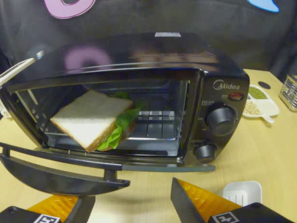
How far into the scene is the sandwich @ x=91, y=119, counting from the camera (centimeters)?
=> 21.5 centimeters
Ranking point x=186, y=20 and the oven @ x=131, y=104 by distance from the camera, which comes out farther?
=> Point x=186, y=20
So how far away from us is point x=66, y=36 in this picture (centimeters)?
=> 56.3 centimeters
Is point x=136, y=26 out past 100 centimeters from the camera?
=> No
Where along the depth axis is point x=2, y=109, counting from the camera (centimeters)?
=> 36.3 centimeters
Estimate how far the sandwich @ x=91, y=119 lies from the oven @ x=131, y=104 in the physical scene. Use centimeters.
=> 6.8 centimeters
